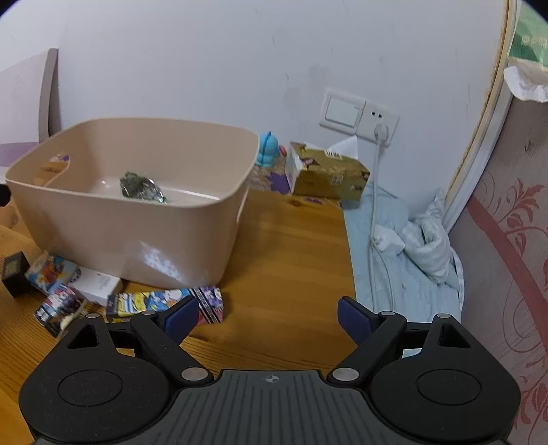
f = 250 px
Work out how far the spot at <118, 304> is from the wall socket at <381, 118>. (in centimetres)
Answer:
Around 57.9 cm
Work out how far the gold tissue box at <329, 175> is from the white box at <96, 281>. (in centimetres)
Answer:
Around 36.7 cm
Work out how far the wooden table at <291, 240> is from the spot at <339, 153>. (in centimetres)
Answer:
Around 21.3 cm
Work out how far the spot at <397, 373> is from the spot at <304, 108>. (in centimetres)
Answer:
Around 55.3 cm
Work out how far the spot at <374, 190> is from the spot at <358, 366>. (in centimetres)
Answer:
Around 50.6 cm
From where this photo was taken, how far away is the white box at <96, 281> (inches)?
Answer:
Around 8.5 in
